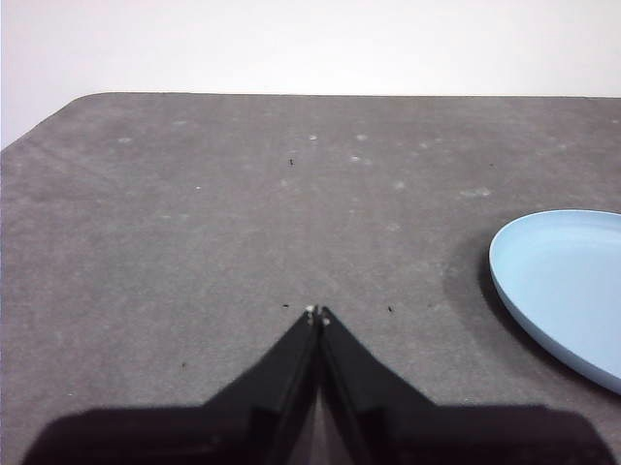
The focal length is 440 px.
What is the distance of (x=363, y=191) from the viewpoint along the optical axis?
457 millimetres

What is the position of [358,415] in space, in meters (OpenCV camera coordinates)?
(0.007, 0.030, 0.072)

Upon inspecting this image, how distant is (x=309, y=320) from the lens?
4.71 inches

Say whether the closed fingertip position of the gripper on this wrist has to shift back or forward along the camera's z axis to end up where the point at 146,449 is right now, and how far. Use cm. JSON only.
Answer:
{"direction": "back", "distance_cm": 8.1}

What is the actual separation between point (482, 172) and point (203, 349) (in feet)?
1.226

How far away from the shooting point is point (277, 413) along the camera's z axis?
0.073 meters

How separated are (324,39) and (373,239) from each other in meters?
0.460

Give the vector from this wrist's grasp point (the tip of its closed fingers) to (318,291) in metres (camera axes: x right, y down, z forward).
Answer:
(0.001, 0.015, 0.187)

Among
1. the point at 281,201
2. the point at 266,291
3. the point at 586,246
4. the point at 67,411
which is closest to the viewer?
the point at 67,411

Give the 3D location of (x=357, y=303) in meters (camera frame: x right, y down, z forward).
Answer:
(0.028, 0.050, 0.310)

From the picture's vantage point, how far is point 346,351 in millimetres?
101

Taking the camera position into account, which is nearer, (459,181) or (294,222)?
(294,222)

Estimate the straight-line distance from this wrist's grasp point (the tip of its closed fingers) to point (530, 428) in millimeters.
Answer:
83

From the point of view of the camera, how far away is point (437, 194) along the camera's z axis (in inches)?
17.91

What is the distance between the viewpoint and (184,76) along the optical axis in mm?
727

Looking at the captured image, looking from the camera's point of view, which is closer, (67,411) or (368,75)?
(67,411)

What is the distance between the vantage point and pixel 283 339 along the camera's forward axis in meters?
0.107

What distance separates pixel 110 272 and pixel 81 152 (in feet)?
0.847

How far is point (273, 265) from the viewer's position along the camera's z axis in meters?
0.343

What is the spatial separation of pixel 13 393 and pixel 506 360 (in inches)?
11.15

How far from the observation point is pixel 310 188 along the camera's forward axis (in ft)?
1.501

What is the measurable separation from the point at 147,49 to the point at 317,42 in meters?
0.270

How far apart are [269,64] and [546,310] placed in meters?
0.586

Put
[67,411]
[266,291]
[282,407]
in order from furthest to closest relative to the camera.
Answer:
[266,291] → [67,411] → [282,407]

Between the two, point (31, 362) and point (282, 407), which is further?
point (31, 362)

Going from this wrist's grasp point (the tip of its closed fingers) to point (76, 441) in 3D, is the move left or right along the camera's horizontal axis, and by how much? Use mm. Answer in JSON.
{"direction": "left", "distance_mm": 29}

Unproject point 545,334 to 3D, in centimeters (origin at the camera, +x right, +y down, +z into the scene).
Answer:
(12.9, 5.8, 25.1)
